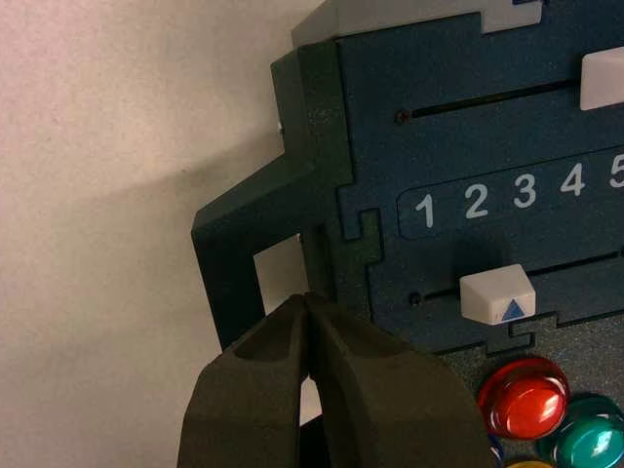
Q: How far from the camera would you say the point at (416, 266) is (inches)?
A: 4.9 in
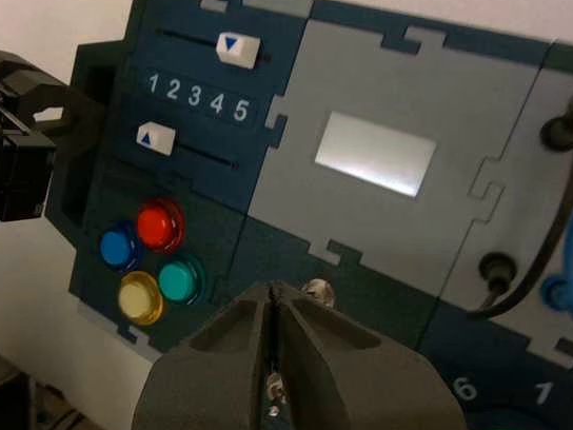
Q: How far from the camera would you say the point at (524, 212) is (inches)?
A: 7.2 in
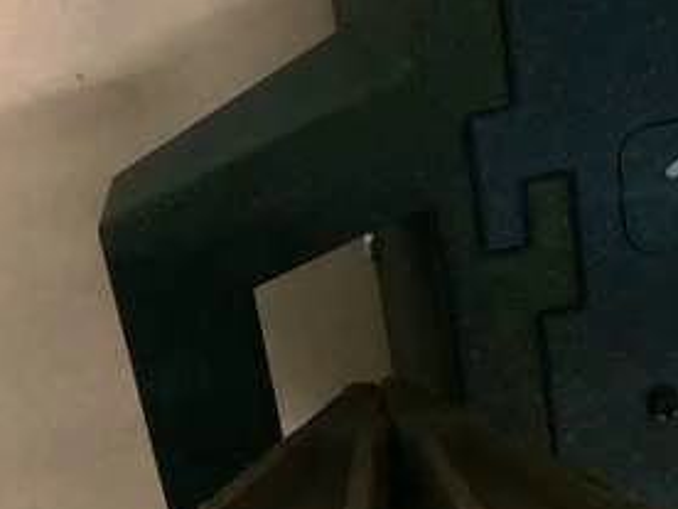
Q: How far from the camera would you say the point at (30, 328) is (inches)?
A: 7.7 in
